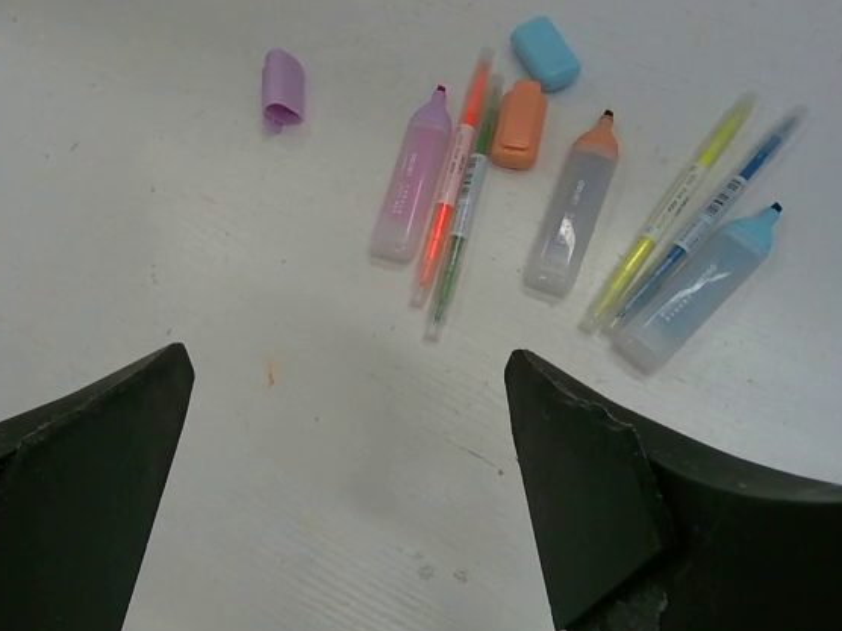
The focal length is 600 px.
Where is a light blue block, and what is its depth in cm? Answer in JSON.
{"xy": [541, 47], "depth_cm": 31.5}
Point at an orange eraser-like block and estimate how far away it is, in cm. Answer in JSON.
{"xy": [514, 152], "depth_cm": 30.4}
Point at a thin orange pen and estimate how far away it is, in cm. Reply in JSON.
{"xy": [456, 159], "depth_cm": 31.3}
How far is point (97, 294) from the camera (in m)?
0.33
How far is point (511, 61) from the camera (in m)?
0.33
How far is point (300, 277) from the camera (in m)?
0.32
